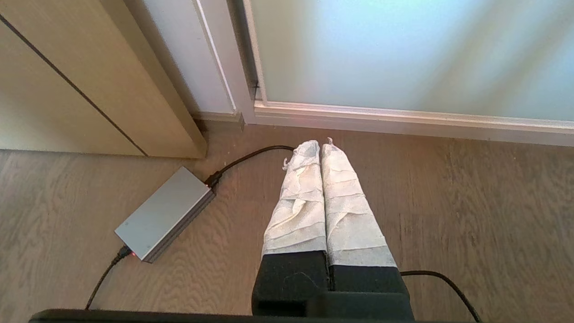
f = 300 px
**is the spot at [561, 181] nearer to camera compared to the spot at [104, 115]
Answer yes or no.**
no

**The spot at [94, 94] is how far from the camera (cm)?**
54 cm

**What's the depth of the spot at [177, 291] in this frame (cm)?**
67 cm

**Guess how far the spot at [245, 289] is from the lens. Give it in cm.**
66 cm

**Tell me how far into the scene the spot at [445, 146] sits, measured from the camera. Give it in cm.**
80 cm

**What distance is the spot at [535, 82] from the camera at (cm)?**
62 cm

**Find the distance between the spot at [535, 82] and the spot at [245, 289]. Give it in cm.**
77 cm

